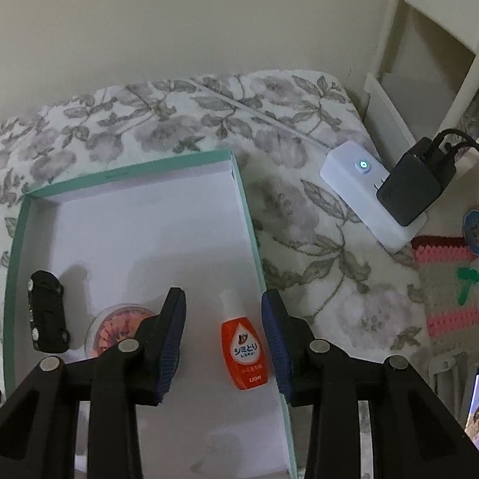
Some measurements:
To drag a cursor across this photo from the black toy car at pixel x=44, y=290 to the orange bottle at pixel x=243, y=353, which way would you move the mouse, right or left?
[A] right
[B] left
[A] right
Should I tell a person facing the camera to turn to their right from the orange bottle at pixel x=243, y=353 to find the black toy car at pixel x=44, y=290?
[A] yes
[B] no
[A] yes
